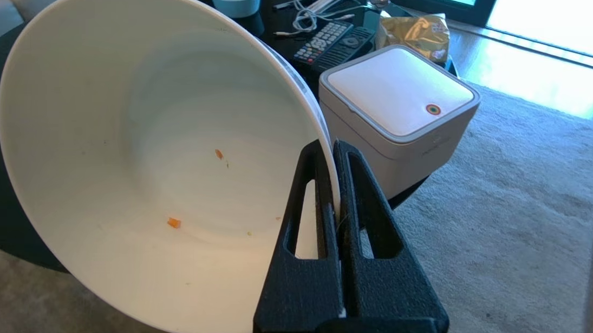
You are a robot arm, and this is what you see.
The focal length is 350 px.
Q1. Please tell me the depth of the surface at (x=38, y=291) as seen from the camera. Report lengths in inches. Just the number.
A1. 32.0

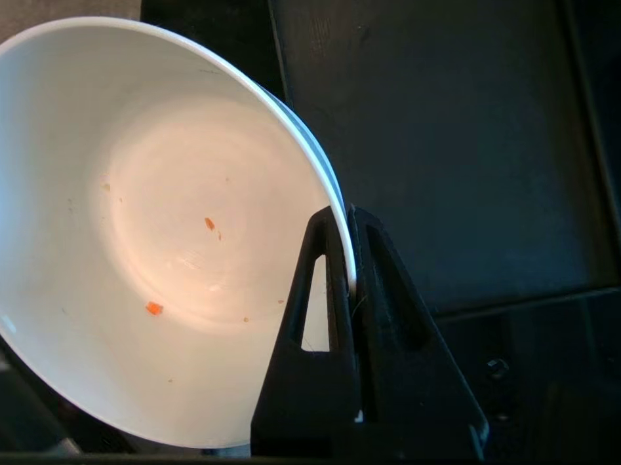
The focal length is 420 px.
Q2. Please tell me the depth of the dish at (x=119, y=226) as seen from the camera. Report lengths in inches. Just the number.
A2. 7.1

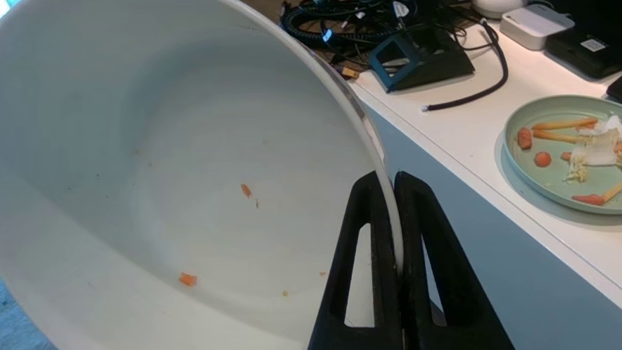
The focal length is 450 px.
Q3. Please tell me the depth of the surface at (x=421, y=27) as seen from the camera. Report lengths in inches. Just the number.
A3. 26.5

